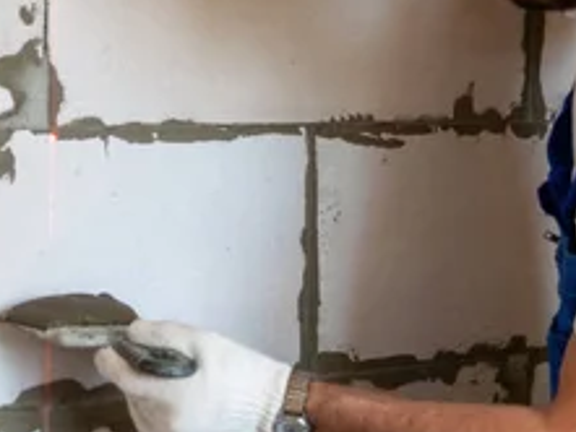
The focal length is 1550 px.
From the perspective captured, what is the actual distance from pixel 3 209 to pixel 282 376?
0.42 m

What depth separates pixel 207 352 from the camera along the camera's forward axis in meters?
1.84

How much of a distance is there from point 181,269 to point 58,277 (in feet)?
0.59

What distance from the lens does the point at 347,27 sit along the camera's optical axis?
7.22ft

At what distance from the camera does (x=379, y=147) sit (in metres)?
2.25

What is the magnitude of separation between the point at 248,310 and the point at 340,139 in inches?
11.0

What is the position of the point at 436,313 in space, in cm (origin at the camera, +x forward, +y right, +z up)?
(234, 22, -15)

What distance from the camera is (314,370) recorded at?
224 cm

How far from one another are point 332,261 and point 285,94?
25cm

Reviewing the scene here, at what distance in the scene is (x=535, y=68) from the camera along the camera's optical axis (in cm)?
240

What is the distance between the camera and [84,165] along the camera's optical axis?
201 cm

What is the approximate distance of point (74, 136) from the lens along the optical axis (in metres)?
2.00

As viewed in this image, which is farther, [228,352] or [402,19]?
[402,19]

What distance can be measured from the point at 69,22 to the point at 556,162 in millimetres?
662

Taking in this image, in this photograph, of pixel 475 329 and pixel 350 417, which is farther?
pixel 475 329

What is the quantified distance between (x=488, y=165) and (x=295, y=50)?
15.3 inches

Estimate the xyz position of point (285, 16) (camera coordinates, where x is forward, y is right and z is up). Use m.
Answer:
(2.14, 0.00, 0.28)

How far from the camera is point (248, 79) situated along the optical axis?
2.12 m

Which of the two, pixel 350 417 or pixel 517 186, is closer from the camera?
pixel 350 417

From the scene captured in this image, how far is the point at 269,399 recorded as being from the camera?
1.84 metres

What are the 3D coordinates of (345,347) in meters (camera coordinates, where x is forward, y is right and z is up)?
(2.26, 0.08, -0.19)
